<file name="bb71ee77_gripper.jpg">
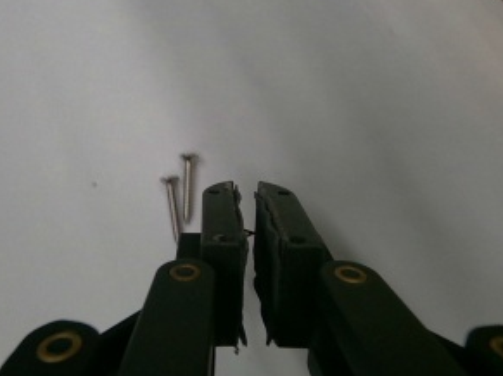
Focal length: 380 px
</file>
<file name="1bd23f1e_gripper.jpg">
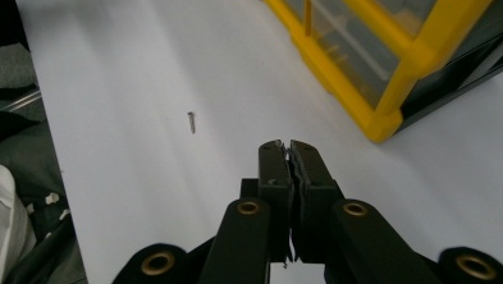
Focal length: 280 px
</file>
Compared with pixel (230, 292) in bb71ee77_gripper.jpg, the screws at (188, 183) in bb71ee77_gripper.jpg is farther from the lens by 5.7 cm.
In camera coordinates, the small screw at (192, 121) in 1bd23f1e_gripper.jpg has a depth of 30.7 cm.
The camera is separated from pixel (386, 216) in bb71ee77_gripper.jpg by 12.9 cm.
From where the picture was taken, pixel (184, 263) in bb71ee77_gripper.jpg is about 7.0 cm away.
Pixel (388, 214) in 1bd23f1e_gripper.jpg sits 23.6 cm from the camera.
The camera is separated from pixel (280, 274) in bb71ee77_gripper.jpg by 7.4 cm.
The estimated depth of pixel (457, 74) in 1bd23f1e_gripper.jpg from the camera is 21.1 cm.
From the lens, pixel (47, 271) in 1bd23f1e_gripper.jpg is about 35.9 cm away.
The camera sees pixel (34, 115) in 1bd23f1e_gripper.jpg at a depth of 121.3 cm.
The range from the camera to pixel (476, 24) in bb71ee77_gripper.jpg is 14.8 cm.
